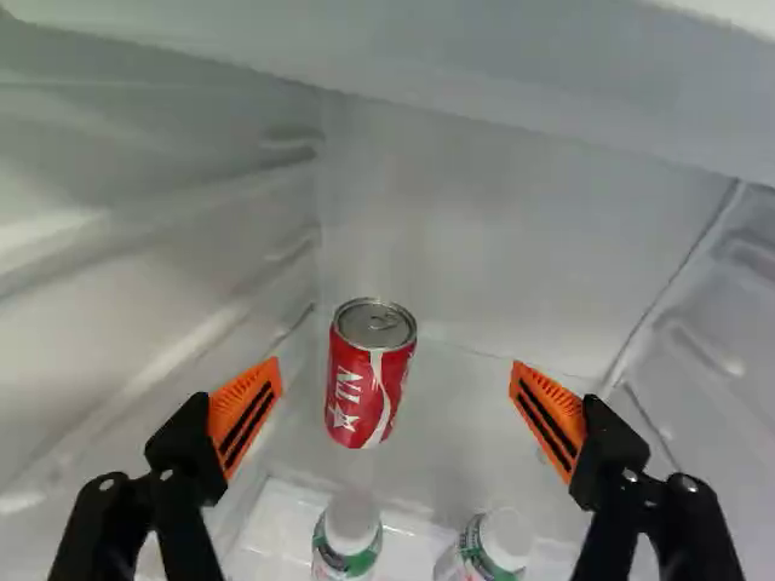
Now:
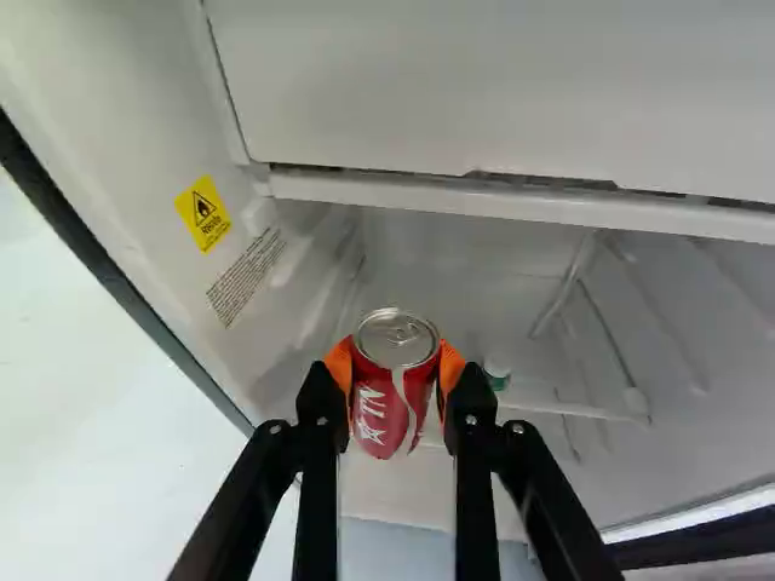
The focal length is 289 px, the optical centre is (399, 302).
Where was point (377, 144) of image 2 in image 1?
out of view
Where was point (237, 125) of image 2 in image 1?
out of view
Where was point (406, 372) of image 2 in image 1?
moved
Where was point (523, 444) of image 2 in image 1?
on the gripper
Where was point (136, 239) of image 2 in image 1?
out of view
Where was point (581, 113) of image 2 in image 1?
out of view
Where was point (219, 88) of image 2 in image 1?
out of view
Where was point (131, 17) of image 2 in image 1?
out of view
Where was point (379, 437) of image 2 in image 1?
moved
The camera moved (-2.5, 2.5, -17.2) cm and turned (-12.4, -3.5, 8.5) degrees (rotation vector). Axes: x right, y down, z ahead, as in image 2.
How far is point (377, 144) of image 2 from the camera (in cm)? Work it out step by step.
Same point in image 1: out of view, so can't triangulate
Estimated depth ≈ 15.4 cm
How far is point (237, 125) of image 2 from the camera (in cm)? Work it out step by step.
Same point in image 1: out of view, so can't triangulate
Estimated depth ≈ 15.6 cm
